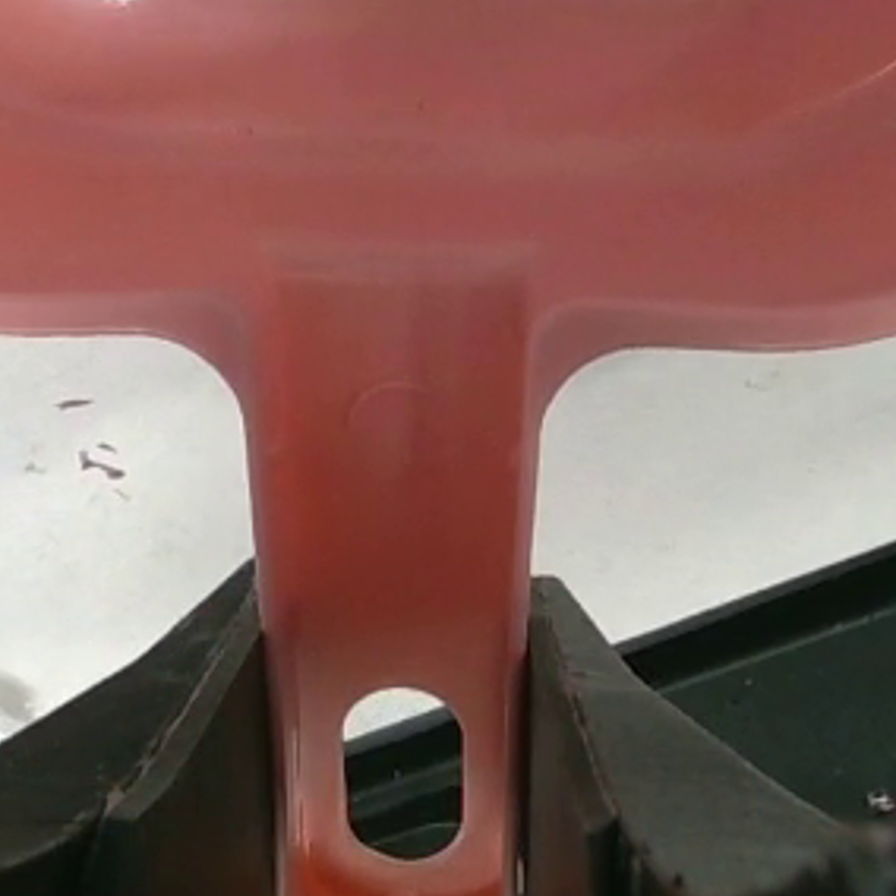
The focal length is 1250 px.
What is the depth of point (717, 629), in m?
0.270
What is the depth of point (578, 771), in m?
0.088
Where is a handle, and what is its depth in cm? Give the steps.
Position in the image: (395, 367)
Endpoints: (269, 645), (521, 633)
Size in the image = √((521 - 269)² + (645 - 633)²) = 252 px
Actual size ≈ 2.4 cm
Depth = focal length · actual size / size in the image = 1250 · 2.4 / 252 = 11.9 cm
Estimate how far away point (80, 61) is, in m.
0.125
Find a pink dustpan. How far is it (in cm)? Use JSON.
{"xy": [402, 45], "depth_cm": 12.5}
